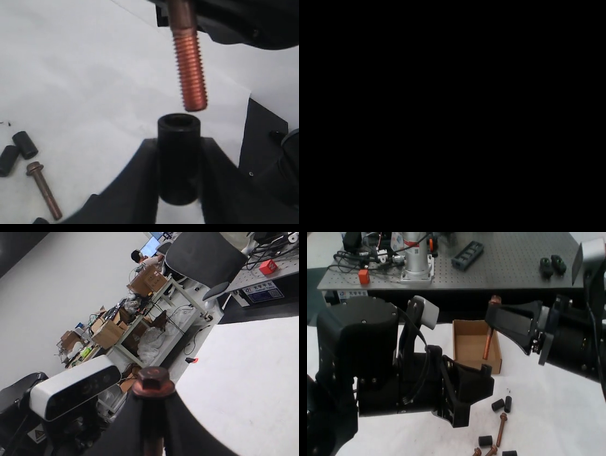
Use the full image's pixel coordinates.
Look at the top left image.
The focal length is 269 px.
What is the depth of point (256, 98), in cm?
65.2
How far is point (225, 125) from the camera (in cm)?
53.4
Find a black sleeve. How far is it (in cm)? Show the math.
Pixel: (179, 144)
Endpoints: (178, 113), (178, 205)
Apparent size = 205 - 113 = 92 px
Actual size ≈ 3.5 cm
Depth = focal length * actual size / apparent size = 269 * 3.5 / 92 = 10.2 cm
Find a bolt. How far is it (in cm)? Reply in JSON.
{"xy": [47, 194], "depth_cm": 31.1}
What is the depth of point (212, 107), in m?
0.558
